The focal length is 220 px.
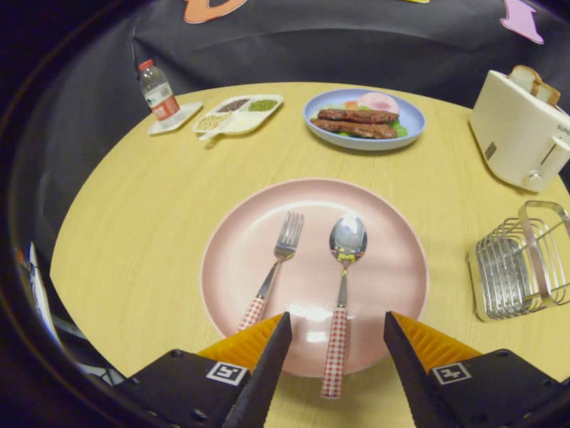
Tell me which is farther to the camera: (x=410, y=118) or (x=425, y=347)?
(x=410, y=118)

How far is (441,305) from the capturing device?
5.63 inches

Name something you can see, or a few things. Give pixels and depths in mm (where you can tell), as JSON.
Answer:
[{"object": "pink plate", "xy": [238, 256], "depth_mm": 209}, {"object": "spoon", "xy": [341, 291], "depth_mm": 171}, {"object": "table", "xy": [127, 243]}, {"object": "wire holder", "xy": [528, 260]}, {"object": "fork", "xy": [276, 265], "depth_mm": 197}]

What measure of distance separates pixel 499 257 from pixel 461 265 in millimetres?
43

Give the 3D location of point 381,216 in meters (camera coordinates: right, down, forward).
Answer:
(0.092, 0.003, 0.199)

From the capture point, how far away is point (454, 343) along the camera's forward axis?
0.224 feet

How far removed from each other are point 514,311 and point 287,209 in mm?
255

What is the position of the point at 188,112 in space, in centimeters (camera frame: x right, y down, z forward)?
(-25.4, -27.7, 45.2)

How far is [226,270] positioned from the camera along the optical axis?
19.8 centimetres

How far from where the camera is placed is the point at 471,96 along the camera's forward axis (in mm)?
372

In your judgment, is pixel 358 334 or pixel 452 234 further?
pixel 452 234

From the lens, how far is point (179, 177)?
324 mm

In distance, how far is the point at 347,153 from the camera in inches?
11.43

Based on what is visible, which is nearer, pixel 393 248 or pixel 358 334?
pixel 358 334

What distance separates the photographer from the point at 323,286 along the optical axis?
0.18m

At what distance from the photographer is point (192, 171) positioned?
1.069ft

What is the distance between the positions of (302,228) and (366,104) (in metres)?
0.29

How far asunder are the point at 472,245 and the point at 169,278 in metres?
0.32
